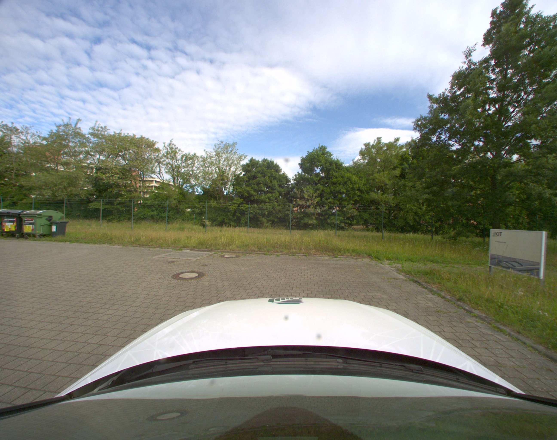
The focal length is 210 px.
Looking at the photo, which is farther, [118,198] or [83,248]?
[118,198]

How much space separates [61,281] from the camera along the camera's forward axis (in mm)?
4542

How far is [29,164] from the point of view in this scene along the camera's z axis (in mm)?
28141

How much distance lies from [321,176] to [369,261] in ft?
68.3

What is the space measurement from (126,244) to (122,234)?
429 centimetres

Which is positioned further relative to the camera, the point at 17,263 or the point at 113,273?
the point at 17,263

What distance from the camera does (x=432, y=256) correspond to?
8.38 meters

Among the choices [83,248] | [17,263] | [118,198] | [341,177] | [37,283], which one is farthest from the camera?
[118,198]

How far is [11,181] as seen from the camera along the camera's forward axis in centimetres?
3180

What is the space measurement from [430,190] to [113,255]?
14.7 m

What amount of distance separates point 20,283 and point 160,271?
8.26 feet

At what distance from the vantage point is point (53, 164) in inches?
1229

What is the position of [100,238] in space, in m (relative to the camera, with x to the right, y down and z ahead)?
(-8.94, 0.96, 10.27)

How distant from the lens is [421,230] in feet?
83.9

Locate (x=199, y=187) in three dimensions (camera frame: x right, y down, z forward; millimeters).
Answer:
(-11646, -4366, 29128)

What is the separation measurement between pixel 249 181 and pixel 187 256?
2204cm

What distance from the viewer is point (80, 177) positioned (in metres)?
26.3

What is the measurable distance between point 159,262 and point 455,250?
12.2 metres

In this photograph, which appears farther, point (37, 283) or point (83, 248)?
point (83, 248)

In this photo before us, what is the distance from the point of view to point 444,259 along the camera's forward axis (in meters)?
7.87

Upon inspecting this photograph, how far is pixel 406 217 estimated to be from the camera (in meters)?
23.2

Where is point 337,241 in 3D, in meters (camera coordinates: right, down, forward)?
(2.64, 1.09, 10.01)

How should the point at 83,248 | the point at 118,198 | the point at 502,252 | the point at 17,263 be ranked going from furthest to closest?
the point at 118,198 → the point at 83,248 → the point at 17,263 → the point at 502,252
